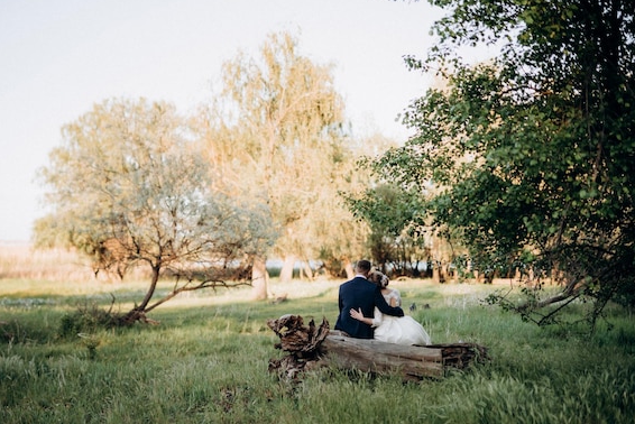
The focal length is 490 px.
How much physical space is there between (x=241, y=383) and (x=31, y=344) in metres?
6.79

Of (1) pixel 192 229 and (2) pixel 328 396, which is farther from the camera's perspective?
(1) pixel 192 229

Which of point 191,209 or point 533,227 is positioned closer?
point 533,227

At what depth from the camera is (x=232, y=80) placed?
27.6 meters

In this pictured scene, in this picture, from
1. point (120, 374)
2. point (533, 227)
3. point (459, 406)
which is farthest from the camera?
point (120, 374)

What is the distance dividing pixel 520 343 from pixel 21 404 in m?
9.90

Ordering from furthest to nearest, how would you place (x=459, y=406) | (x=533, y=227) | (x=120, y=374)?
1. (x=120, y=374)
2. (x=533, y=227)
3. (x=459, y=406)

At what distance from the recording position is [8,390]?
7.66m

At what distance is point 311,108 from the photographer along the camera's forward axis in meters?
28.3

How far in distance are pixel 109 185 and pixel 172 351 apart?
602 centimetres

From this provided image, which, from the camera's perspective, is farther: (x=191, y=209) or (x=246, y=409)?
(x=191, y=209)

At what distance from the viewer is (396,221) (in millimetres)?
8156

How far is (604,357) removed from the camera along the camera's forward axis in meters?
8.60

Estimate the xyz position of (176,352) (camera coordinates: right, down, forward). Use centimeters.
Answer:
(-325, 325, 1108)

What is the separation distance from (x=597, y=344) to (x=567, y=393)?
6.20 meters

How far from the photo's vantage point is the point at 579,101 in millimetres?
6913

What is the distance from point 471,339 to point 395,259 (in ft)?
100.0

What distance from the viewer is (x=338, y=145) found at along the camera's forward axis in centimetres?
2962

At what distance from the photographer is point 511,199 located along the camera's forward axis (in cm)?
674

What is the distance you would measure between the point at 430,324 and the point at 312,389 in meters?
8.18

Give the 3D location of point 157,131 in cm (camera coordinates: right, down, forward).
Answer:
(-532, -267, 1604)

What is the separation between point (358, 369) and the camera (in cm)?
726

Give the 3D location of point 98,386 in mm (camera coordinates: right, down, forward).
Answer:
(-3707, 2947, 8061)
